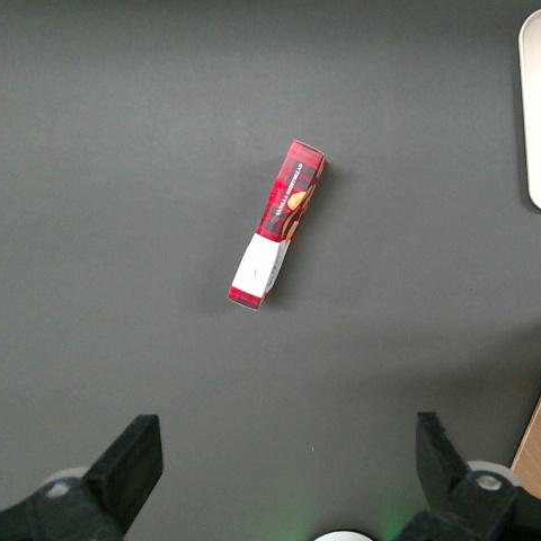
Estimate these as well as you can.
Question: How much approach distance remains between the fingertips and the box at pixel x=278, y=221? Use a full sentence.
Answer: The box at pixel x=278, y=221 lies ahead of the gripper tips, along the gripper axis, by 37.5 cm.

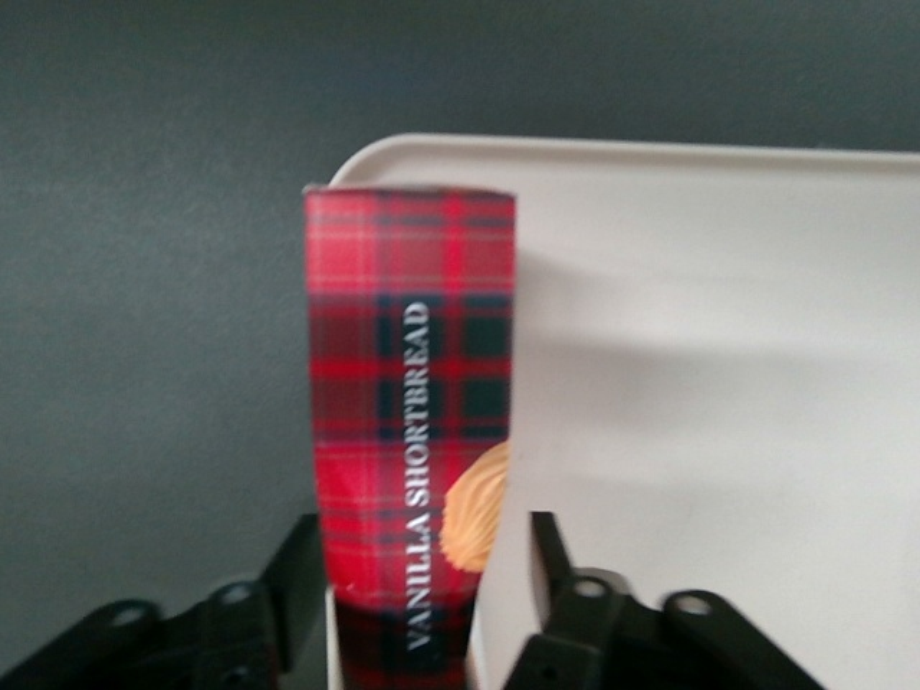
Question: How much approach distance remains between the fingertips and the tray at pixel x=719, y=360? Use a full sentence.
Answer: The tray at pixel x=719, y=360 lies ahead of the gripper tips, along the gripper axis, by 6.8 cm.

